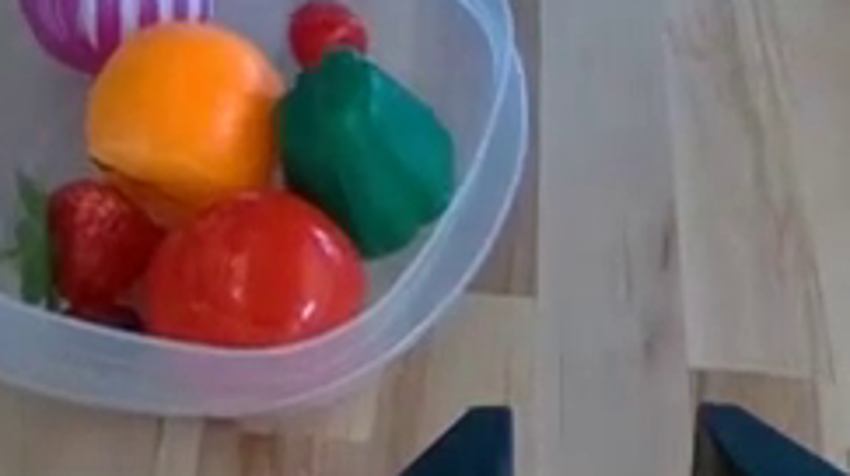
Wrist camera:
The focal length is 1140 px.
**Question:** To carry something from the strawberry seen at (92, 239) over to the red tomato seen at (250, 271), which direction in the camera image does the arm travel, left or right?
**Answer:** Right.

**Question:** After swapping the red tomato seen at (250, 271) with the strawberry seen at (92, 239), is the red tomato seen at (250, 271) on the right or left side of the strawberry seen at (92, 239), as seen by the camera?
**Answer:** Left.

